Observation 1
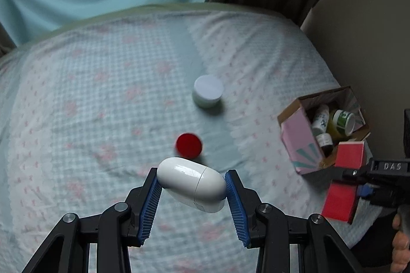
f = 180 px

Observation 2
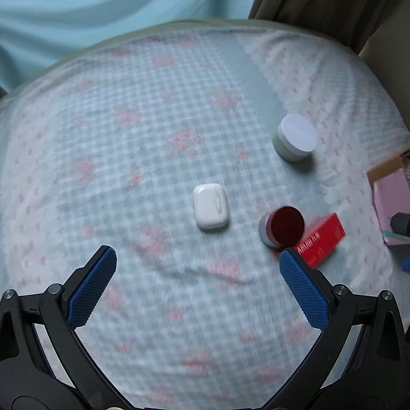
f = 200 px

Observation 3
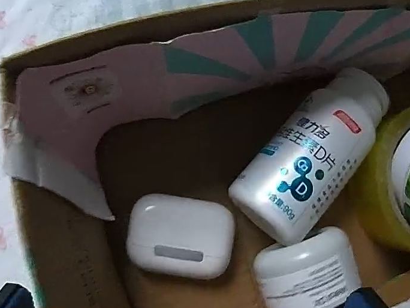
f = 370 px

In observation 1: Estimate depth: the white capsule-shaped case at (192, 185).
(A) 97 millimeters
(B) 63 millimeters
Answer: (A) 97 millimeters
